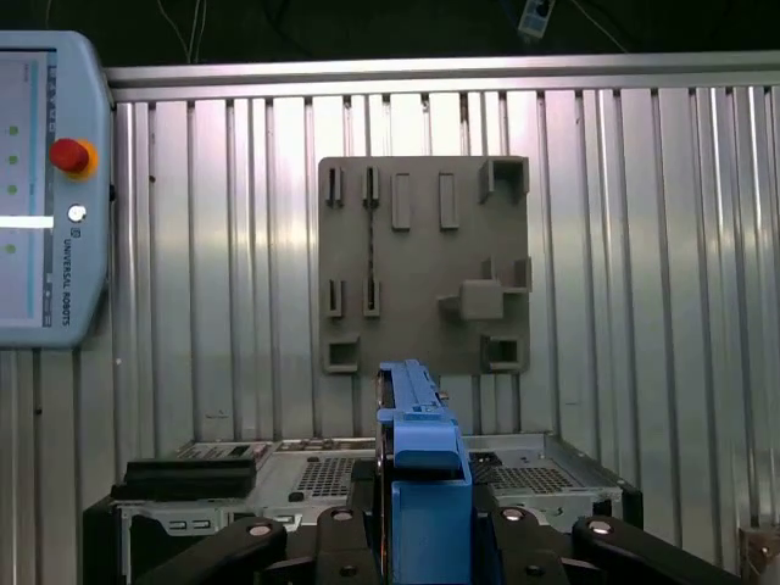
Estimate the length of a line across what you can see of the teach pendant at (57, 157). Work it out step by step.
True size ≈ 29.8 cm
Endpoints: (57, 31), (57, 349)
Size in pixels = 349 − 31 = 318 px
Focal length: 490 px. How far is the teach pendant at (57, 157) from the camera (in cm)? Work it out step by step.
Distance from the camera = focal length × true size ÷ size in pixels = 490 × 29.8 ÷ 318 = 45.9 cm
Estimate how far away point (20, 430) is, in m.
0.478
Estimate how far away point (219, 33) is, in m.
1.351
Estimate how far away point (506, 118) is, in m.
0.499
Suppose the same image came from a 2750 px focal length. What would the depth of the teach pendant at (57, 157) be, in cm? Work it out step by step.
Distance from the camera = focal length × true size ÷ size in pixels = 2750 × 29.8 ÷ 318 = 257.7 cm
